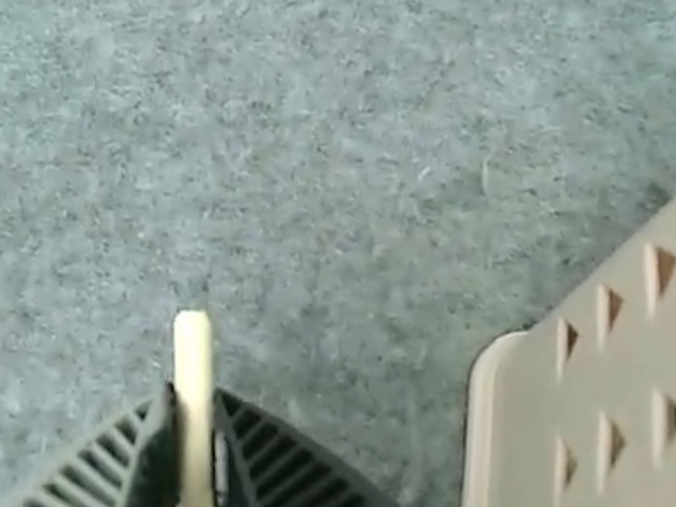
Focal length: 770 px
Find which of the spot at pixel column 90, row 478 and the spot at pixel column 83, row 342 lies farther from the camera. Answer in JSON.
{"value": "spot at pixel column 83, row 342"}
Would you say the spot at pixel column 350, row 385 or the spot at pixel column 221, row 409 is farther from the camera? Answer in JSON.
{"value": "spot at pixel column 350, row 385"}
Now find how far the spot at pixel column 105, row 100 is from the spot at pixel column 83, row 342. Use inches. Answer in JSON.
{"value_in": 3.1}
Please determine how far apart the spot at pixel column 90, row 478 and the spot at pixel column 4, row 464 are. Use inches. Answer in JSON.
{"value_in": 3.7}
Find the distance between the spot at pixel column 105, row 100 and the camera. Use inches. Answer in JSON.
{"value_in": 9.1}
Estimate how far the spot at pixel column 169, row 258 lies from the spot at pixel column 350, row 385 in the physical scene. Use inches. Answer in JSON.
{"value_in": 2.4}
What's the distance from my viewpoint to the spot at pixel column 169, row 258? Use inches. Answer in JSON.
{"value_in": 8.3}
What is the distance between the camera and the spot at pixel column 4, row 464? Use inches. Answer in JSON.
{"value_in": 6.9}
